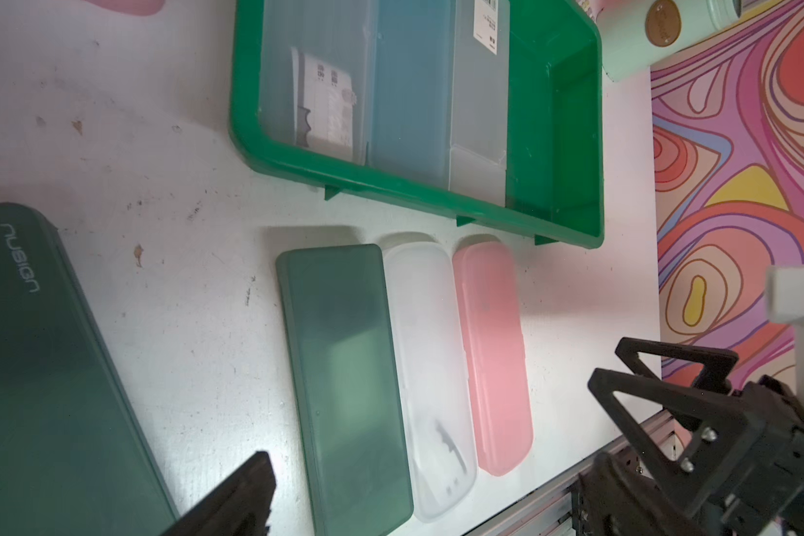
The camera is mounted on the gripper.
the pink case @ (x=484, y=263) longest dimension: 21.5 cm.
